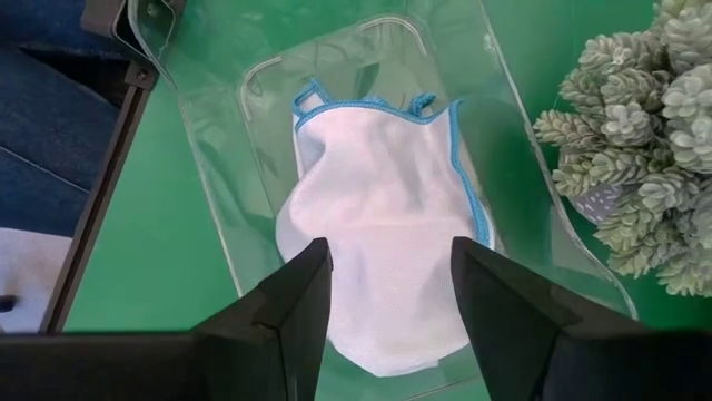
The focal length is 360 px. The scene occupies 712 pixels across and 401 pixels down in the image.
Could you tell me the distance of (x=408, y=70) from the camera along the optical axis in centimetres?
26.2

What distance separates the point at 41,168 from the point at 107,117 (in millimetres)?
86

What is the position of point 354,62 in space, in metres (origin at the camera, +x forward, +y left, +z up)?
(0.265, 0.001, 0.102)

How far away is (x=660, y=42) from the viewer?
0.155 metres

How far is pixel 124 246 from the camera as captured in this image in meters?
0.269

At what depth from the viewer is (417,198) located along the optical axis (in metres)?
0.201

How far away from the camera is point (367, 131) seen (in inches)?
8.49

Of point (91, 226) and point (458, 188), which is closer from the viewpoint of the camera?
point (458, 188)

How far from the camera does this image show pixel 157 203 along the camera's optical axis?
270mm

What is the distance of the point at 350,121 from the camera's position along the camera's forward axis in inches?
8.50

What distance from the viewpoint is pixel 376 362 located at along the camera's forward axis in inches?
6.94

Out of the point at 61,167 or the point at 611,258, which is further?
the point at 61,167

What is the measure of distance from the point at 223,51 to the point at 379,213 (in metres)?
0.182

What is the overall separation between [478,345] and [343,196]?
5.05 inches

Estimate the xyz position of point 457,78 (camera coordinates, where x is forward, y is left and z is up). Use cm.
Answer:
(26.0, -7.4, 8.9)

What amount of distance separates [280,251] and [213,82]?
143 mm

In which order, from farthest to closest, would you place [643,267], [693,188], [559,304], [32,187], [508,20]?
1. [32,187]
2. [508,20]
3. [643,267]
4. [693,188]
5. [559,304]

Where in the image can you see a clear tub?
[233, 223]
